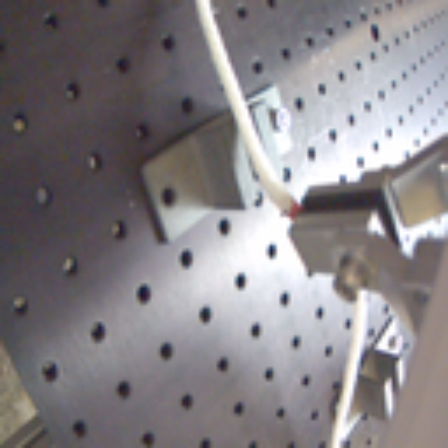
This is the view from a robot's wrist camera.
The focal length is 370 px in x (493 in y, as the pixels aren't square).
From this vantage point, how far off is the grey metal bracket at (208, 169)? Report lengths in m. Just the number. 0.175
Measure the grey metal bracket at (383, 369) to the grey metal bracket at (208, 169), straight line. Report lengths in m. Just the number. 0.197
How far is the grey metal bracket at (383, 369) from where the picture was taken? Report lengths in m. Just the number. 0.271
